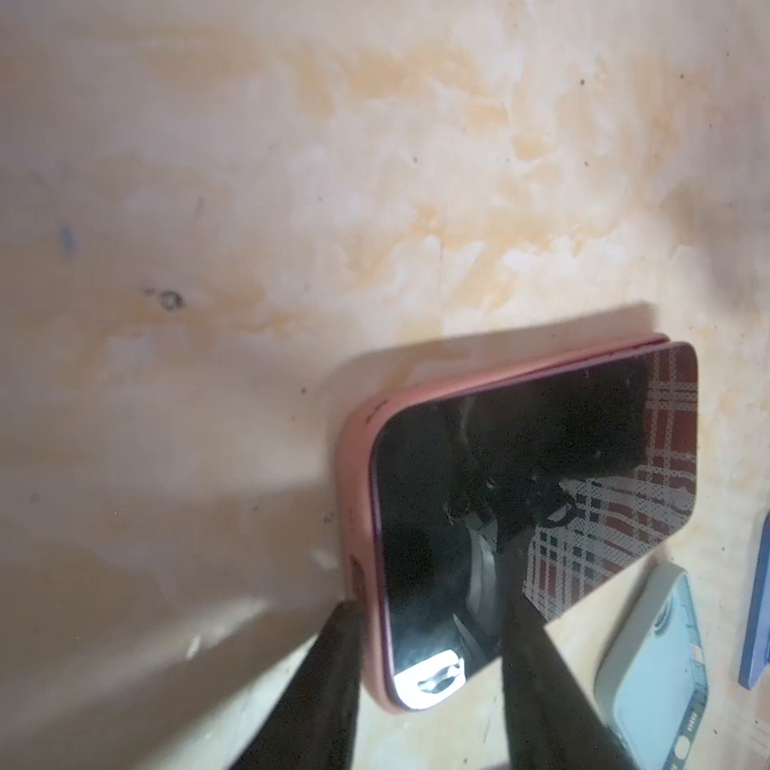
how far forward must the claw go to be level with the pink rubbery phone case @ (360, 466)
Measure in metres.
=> 0.011 m
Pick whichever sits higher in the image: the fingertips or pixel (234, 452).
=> pixel (234, 452)
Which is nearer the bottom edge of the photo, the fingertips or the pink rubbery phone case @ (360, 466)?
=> the fingertips
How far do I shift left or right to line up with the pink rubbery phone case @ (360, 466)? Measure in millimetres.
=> left: 14 mm
